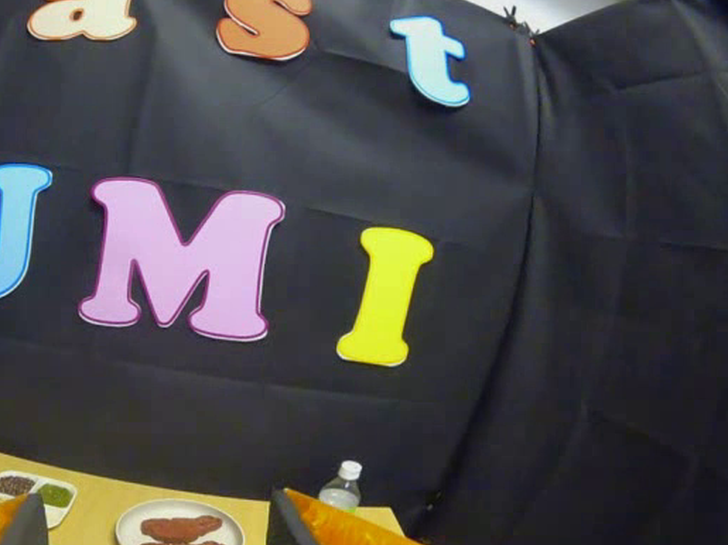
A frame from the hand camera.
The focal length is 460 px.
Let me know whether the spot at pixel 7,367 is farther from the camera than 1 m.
Nope
